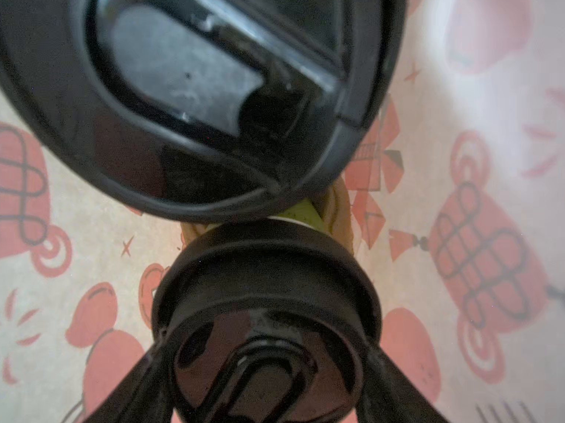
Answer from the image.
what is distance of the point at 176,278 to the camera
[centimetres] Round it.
8
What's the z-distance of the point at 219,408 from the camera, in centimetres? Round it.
8
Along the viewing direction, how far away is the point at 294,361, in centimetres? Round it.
8
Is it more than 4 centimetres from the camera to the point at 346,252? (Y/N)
Y
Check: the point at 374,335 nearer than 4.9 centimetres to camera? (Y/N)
N
